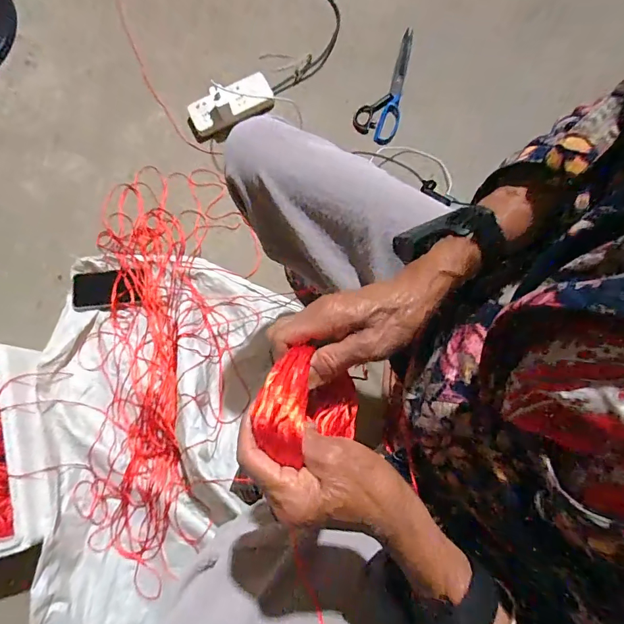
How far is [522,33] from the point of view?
994mm

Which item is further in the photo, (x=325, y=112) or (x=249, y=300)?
(x=325, y=112)

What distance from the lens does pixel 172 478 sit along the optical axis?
0.775 metres

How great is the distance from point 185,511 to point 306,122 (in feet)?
2.962

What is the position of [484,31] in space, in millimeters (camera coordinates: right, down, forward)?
(420, -685, 1010)

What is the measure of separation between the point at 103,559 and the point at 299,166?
769 mm

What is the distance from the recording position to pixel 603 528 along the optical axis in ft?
0.621

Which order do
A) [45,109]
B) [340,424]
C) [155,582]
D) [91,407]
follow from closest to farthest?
[340,424]
[155,582]
[91,407]
[45,109]

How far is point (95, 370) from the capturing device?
33.56 inches

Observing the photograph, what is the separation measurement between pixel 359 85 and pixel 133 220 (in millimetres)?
631

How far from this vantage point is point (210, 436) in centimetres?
77.2

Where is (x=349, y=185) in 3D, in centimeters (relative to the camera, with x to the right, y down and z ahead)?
(4.0, -13.5, 44.1)

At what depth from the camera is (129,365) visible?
83.8cm

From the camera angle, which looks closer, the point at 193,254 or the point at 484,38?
the point at 193,254

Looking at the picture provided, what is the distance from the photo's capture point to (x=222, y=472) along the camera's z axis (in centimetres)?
75.1

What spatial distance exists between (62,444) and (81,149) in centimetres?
66.1

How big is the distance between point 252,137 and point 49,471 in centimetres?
65.5

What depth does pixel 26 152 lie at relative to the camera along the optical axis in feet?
3.177

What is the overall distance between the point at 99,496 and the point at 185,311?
383 millimetres

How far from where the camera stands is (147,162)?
3.288 feet

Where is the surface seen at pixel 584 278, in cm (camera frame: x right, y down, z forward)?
(14.8, -1.8, 22.4)

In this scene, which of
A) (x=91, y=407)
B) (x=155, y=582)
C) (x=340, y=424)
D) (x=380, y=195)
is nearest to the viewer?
(x=340, y=424)

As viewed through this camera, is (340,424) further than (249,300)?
No
